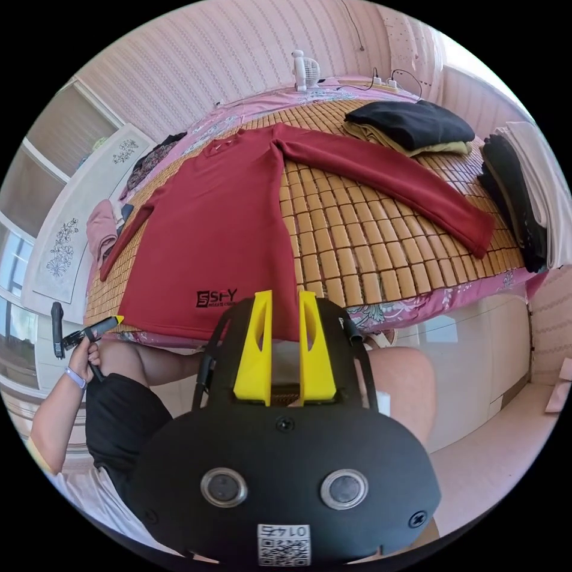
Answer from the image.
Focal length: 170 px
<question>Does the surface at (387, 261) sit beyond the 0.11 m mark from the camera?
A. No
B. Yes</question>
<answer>B</answer>
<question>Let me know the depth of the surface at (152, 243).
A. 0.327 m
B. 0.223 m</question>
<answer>A</answer>
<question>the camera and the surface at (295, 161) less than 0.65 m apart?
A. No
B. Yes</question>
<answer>B</answer>
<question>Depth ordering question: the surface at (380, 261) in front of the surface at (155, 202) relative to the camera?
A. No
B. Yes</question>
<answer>B</answer>
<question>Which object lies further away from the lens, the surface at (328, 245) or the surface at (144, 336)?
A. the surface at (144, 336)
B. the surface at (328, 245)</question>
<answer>A</answer>
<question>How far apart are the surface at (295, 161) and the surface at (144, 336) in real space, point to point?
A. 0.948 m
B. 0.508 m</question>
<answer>B</answer>
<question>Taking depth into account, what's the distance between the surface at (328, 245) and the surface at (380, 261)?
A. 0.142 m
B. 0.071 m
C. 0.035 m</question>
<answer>B</answer>
